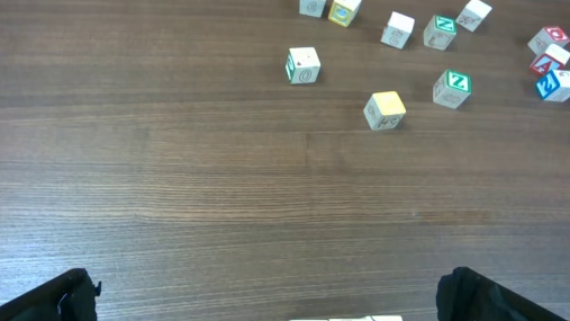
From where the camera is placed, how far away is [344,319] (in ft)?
0.918

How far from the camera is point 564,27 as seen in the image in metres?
0.586

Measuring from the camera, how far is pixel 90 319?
94mm

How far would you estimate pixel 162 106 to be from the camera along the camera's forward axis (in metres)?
0.383

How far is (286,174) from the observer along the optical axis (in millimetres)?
368

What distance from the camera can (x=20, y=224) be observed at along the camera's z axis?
299 mm

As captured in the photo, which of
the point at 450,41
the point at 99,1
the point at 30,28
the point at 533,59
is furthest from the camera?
the point at 533,59

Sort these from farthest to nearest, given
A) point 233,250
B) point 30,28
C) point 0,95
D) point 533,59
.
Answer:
point 533,59 → point 30,28 → point 0,95 → point 233,250

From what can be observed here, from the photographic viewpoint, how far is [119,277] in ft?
0.961

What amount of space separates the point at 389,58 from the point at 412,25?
0.161 ft

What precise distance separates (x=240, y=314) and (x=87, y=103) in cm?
26.0

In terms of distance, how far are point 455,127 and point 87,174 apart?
404mm

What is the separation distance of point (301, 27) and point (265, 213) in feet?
0.874

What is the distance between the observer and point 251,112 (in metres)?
0.398

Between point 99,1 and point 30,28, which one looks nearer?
point 30,28

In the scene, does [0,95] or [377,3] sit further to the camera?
[377,3]

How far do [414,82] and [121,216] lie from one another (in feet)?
1.219

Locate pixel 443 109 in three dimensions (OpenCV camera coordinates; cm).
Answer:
(19.3, -6.2, 45.0)

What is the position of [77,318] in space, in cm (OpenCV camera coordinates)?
(-5.0, 3.8, 8.6)

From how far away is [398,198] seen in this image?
0.376 m

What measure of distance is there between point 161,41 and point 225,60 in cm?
8.0

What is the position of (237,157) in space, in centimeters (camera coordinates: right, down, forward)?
(-4.8, -0.3, 36.8)
